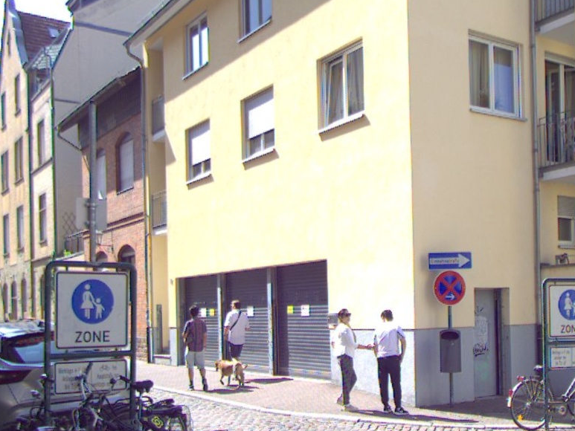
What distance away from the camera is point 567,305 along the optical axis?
34.3 feet

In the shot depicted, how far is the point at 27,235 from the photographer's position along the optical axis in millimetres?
35756

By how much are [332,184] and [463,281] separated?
3188mm

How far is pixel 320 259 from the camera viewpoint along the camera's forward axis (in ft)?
50.1

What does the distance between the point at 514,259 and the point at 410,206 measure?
2.76 meters

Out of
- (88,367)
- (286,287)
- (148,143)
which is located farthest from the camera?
(148,143)

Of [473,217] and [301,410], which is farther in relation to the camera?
[473,217]

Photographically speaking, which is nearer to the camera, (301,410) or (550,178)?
(301,410)

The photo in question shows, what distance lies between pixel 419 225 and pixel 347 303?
2.20m

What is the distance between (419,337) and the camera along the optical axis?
12515 mm

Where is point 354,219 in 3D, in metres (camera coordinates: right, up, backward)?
(1.27, -0.09, -13.88)

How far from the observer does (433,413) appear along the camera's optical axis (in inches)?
438

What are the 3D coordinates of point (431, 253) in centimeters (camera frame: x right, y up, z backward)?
(249, -63, -1254)

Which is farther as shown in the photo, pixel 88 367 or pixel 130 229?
pixel 130 229

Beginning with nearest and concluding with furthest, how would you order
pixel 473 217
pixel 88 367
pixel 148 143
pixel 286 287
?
pixel 88 367
pixel 473 217
pixel 286 287
pixel 148 143

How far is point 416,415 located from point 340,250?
4.13 meters

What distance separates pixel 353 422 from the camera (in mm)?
10313

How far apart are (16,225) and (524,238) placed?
30.3 metres

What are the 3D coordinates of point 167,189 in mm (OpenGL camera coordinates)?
(-3426, 667, -21399)

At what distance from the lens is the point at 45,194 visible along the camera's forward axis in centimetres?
3319

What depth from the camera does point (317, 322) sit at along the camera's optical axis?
15.3 meters

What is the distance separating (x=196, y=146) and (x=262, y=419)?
1063cm

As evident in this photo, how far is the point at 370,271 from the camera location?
13.4 meters
